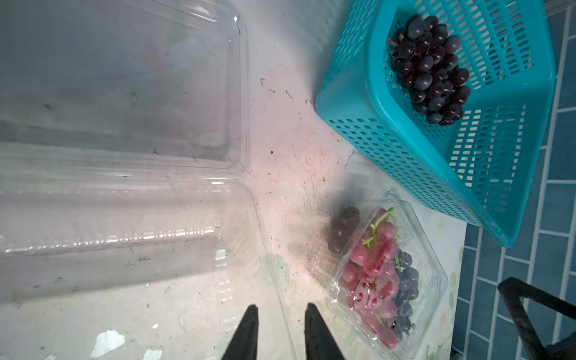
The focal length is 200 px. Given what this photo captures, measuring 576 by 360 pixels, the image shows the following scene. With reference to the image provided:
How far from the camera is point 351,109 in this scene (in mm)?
166

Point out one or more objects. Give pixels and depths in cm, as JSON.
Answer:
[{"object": "empty container", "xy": [124, 218], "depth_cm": 15.2}]

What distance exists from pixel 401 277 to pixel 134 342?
10.21 inches

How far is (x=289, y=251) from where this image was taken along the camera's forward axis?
0.23 m

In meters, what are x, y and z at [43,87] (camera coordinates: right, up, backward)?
(-0.151, 0.062, -0.127)

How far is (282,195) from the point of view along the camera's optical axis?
21.6 centimetres

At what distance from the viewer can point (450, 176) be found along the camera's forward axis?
0.569ft

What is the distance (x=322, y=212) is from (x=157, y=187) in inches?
6.79

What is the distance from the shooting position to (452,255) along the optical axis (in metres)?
0.43

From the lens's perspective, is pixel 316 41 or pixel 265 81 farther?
pixel 316 41

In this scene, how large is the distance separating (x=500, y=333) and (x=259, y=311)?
0.59 meters

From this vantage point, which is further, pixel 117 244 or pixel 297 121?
pixel 297 121

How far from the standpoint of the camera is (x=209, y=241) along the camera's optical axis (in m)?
0.18

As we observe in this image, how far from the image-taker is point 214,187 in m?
0.18

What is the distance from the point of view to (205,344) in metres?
0.19

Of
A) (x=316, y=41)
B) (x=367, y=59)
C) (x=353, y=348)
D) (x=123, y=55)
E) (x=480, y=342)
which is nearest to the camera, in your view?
(x=367, y=59)

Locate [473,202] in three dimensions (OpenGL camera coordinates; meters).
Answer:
(0.188, -0.010, -0.198)

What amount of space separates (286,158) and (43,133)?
179mm
